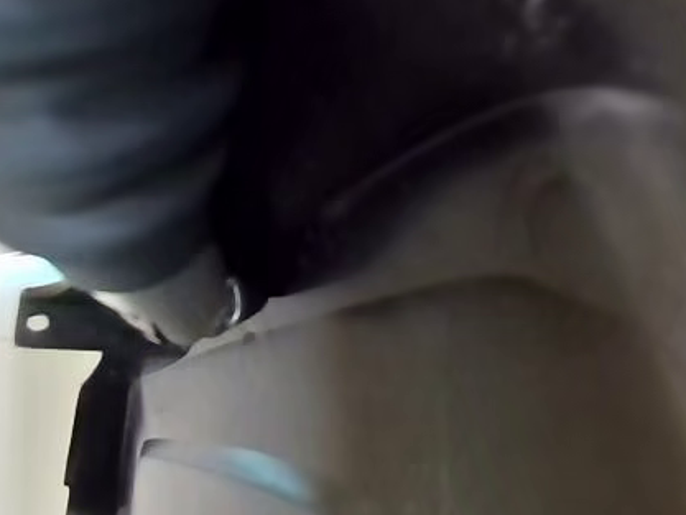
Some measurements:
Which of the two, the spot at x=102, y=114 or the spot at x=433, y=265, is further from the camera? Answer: the spot at x=433, y=265
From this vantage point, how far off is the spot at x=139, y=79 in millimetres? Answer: around 73 millimetres
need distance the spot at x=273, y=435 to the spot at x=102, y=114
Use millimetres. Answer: around 79 millimetres
